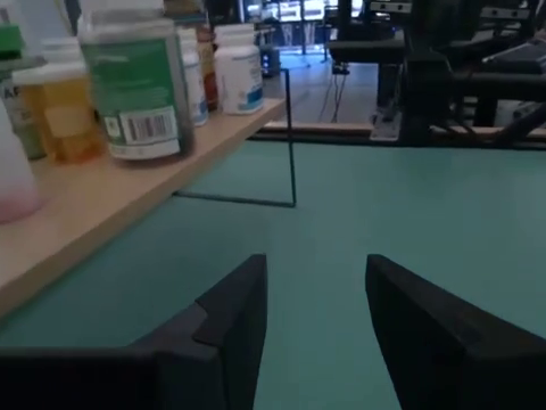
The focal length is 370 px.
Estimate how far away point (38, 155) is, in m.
0.284
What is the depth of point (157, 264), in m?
0.395
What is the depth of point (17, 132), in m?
0.268
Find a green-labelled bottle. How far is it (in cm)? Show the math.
Position in the image: (139, 91)
Edges: (93, 90), (183, 75)
Apparent size = √((183 − 93)² + (90 − 75)²) = 91 px
True size ≈ 5.9 cm
Depth = focal length × true size ÷ apparent size = 370 × 5.9 ÷ 91 = 24.0 cm
